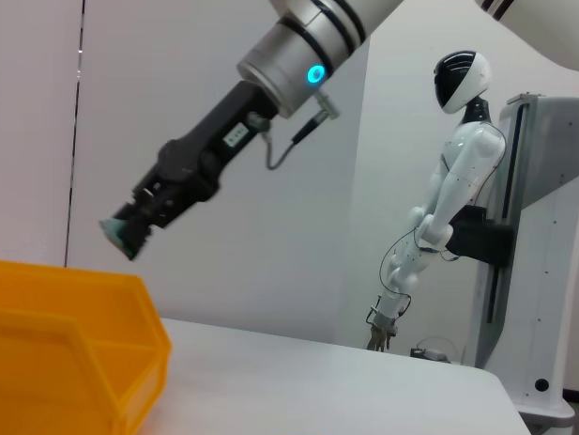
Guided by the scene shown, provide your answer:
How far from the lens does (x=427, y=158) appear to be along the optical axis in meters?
2.483

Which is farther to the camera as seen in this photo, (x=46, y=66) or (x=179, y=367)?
(x=46, y=66)

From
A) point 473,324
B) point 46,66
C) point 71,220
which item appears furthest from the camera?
point 473,324

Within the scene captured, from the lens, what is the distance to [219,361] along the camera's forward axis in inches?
25.77

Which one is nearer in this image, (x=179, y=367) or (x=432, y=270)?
(x=179, y=367)

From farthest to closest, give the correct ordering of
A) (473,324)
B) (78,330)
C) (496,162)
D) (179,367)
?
(473,324) > (496,162) > (179,367) > (78,330)

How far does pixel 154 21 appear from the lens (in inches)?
31.03

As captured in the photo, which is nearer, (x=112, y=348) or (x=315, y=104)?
(x=112, y=348)

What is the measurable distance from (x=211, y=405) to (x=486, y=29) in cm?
229.2

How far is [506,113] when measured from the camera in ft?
6.573

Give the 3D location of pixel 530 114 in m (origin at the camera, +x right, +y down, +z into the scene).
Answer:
(0.779, -0.334, 1.881)

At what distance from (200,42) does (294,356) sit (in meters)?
0.438

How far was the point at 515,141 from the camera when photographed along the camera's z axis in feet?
6.270

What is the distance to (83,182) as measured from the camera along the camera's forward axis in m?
0.822

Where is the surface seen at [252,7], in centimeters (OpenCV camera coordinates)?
(-4.9, -28.3, 77.5)

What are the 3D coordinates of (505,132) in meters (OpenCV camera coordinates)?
(0.740, -0.294, 1.992)

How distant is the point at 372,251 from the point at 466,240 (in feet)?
2.233

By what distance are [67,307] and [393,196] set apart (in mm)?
2130

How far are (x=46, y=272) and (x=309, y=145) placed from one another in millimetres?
404

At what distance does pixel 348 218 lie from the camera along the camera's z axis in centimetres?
79.2

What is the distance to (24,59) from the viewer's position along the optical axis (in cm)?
68.5

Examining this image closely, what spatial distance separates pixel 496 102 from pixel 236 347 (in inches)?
80.97

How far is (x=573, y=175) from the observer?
1.840 meters
